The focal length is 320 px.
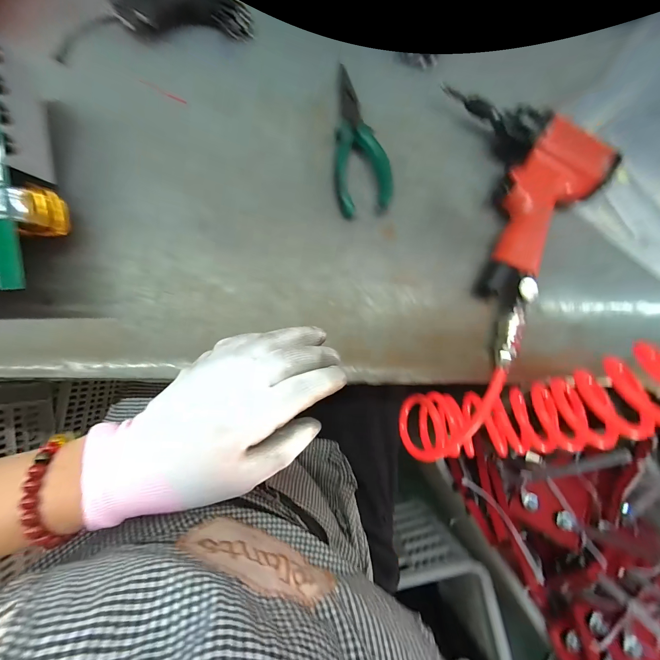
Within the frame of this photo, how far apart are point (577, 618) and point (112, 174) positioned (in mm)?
1148

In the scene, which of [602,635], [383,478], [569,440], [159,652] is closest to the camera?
[159,652]

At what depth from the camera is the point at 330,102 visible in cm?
31.6

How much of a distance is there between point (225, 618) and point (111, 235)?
1.003 feet

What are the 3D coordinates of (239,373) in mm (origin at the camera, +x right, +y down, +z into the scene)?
(-58, 27, 200)

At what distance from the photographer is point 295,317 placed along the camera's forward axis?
0.984 feet

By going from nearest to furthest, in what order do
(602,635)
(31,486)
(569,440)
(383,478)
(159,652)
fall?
(159,652) < (31,486) < (569,440) < (383,478) < (602,635)

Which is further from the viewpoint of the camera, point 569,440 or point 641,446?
point 641,446

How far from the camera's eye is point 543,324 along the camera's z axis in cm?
33.5

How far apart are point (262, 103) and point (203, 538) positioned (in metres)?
0.39

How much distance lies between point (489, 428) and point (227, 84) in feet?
1.43

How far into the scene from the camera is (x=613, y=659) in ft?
2.18

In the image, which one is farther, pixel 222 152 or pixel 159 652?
pixel 222 152

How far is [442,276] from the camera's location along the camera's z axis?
30.9 centimetres

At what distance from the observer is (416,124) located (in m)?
0.32

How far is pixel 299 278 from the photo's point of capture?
1.004ft

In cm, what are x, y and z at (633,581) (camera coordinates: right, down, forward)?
(65.1, 53.9, 67.7)

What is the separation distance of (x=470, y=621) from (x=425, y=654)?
0.79 m

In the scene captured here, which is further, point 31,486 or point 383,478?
point 383,478

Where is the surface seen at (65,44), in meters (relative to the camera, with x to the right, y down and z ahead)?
(-0.261, -0.281, 0.311)

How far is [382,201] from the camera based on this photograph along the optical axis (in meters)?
0.30

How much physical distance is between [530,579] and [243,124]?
2.746 ft

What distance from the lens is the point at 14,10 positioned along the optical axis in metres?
0.31
